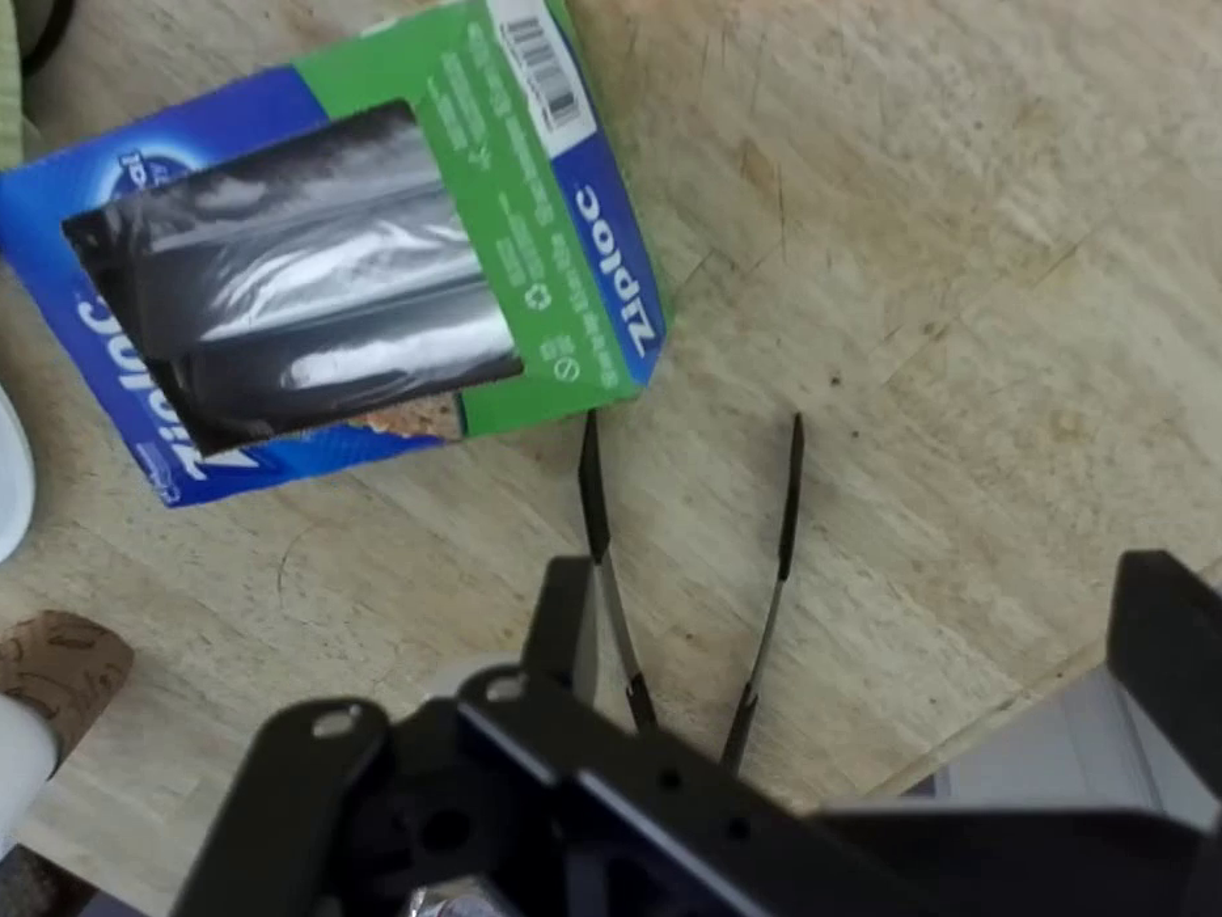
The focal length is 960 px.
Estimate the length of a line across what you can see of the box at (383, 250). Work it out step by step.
Physical size ≈ 20.2 cm
Edges: (69, 355), (617, 173)
Apparent size = √((617 − 69)² + (355 − 173)²) = 577 px
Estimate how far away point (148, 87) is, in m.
0.366
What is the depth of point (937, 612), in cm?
42.8
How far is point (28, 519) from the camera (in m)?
0.463
